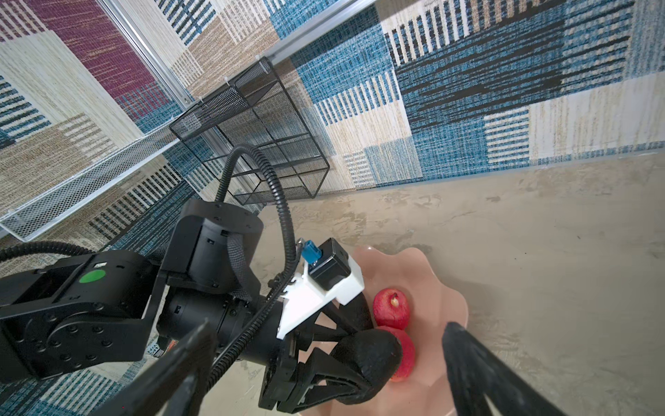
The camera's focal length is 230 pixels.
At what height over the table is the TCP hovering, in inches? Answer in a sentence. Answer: I'd estimate 10.8 inches.
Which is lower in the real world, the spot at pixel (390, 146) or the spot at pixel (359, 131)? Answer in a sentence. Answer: The spot at pixel (390, 146) is lower.
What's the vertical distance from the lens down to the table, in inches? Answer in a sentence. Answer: It's 14.2 inches up.
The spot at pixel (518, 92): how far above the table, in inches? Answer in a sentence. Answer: It's 5.1 inches up.
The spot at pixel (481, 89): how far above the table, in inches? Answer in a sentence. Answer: Its height is 6.0 inches.
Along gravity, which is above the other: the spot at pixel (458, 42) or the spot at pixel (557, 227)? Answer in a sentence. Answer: It's the spot at pixel (458, 42).
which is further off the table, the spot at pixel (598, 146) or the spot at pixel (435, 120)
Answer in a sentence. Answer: The spot at pixel (435, 120) is higher.
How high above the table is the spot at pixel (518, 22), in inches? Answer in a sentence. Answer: Its height is 9.3 inches.
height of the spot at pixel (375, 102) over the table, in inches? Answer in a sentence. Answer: Its height is 7.8 inches.
